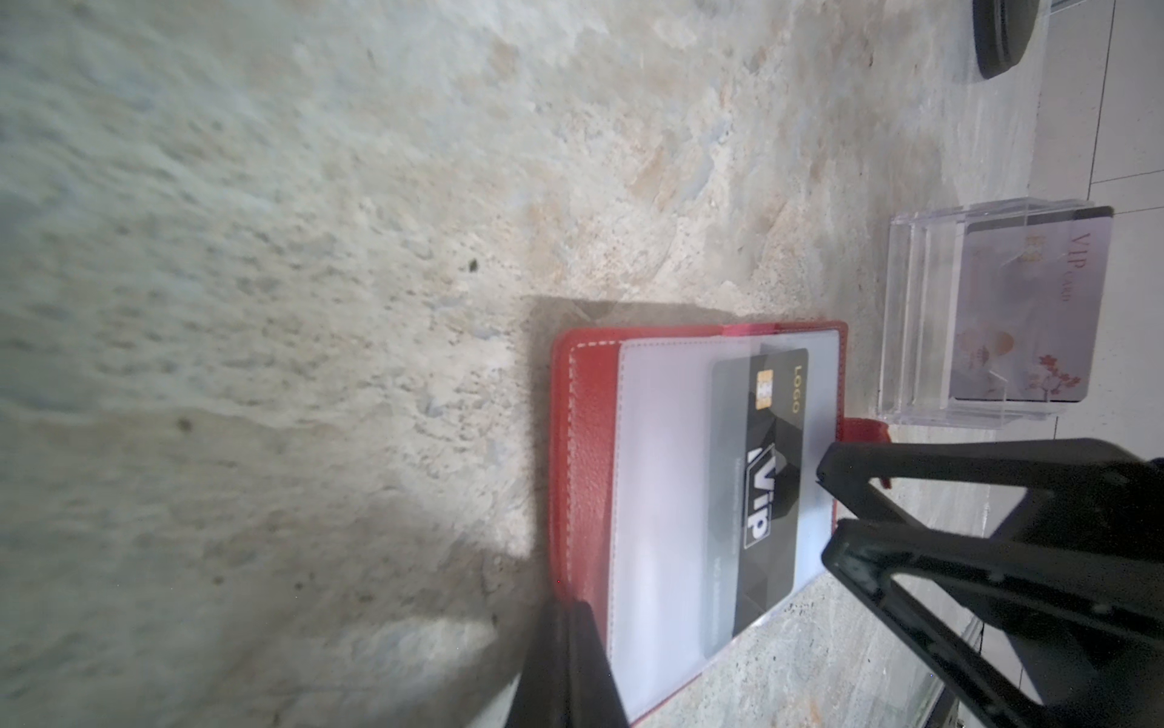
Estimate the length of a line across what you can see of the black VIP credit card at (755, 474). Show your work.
Physical size ≈ 8.8 cm
Edges: (750, 623), (760, 354)
Size in pixels = √((760 - 750)² + (623 - 354)²) = 269 px
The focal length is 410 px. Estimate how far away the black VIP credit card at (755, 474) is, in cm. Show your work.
Depth = focal length · physical size / size in pixels = 410 · 8.8 / 269 = 13.4 cm
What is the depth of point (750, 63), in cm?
12.3
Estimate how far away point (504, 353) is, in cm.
8.1
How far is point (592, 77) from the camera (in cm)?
8.8
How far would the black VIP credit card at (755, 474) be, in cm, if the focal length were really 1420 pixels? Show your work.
Depth = focal length · physical size / size in pixels = 1420 · 8.8 / 269 = 46.5 cm
